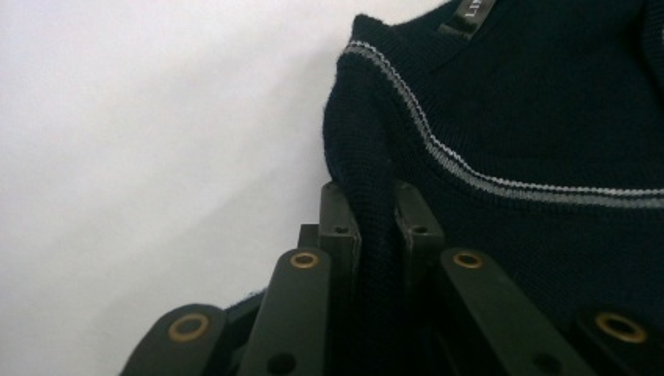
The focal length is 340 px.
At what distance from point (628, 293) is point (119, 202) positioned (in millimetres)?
209

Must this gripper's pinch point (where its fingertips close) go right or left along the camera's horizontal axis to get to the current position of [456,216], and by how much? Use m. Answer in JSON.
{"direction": "right", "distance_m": 0.043}

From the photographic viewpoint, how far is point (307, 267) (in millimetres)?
70

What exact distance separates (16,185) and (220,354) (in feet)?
0.48

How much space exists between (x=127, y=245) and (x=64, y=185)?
3.9cm

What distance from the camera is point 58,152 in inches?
5.82

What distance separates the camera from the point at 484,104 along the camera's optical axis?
166 millimetres

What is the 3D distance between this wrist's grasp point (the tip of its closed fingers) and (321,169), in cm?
4.8

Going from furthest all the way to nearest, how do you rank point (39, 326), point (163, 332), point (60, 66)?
point (60, 66), point (39, 326), point (163, 332)

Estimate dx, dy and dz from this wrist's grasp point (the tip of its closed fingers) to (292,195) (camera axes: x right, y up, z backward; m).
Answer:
(-0.028, 0.004, -0.038)

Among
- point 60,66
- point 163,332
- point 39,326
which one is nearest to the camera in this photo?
point 163,332

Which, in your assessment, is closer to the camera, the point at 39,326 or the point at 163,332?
the point at 163,332

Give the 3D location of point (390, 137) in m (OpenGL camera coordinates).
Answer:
(0.024, 0.021, -0.139)

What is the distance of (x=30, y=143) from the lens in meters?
0.15

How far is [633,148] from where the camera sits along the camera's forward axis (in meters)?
0.17

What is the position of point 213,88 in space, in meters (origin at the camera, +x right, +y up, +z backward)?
(-0.058, 0.048, -0.164)

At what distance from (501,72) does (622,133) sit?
0.219 feet

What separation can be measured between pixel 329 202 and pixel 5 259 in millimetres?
134

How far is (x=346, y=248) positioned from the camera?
0.08 m

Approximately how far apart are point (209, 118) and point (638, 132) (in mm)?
210

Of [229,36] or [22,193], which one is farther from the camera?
[229,36]

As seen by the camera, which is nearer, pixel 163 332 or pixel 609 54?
pixel 163 332

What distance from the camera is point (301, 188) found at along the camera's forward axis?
0.500ft

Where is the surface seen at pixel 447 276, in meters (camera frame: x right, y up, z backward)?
(0.023, -0.018, -0.068)

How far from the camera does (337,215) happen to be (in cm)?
8.9

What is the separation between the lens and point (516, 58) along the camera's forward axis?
6.79 inches

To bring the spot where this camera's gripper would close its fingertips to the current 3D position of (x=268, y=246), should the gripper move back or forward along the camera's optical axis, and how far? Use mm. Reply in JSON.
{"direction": "forward", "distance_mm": 30}
